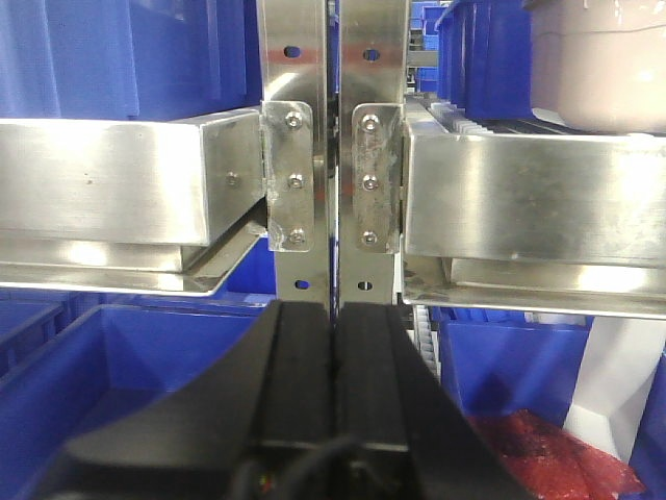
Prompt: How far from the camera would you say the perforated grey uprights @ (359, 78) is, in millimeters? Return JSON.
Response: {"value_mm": 360}

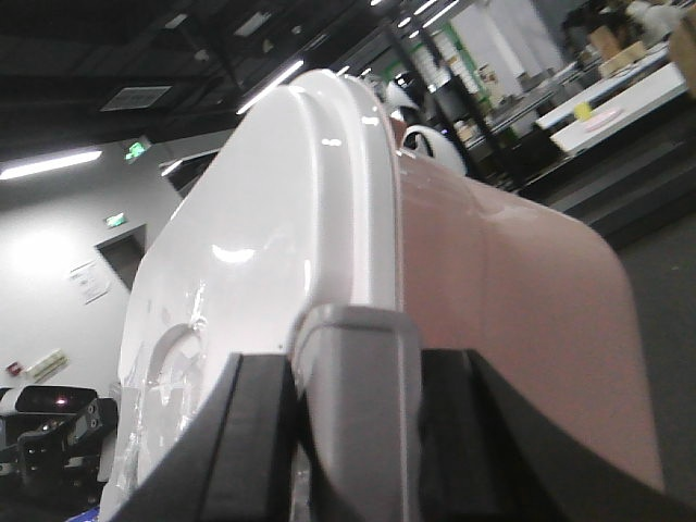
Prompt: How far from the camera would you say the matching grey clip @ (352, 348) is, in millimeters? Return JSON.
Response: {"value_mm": 97}

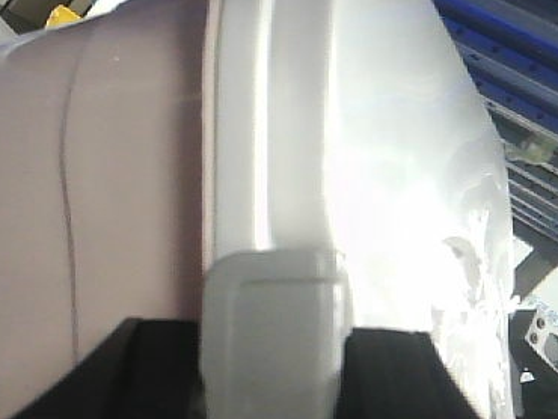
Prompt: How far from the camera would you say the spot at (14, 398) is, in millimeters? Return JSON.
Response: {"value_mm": 144}

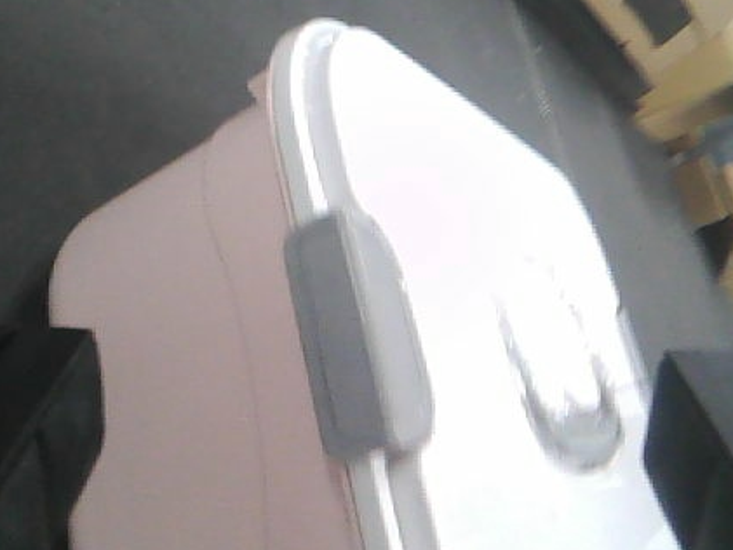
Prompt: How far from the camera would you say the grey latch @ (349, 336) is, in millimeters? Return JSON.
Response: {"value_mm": 224}

